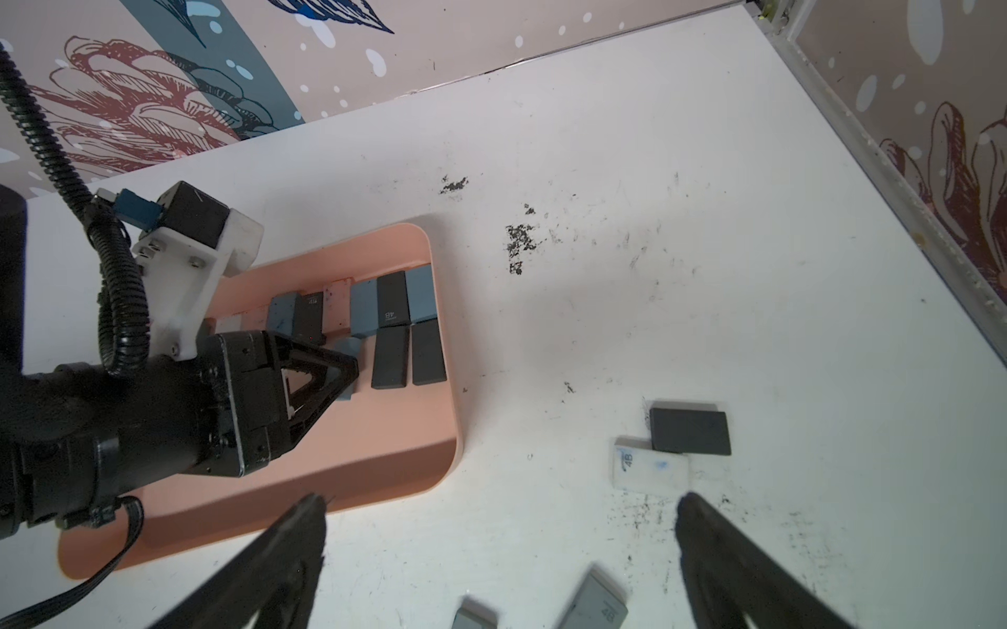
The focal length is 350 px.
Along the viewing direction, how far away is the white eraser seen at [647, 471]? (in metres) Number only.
0.221

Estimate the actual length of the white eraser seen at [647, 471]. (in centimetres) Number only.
4.7

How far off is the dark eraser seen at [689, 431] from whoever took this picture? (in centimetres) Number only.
22.6

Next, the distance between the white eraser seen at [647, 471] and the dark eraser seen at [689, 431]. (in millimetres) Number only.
37

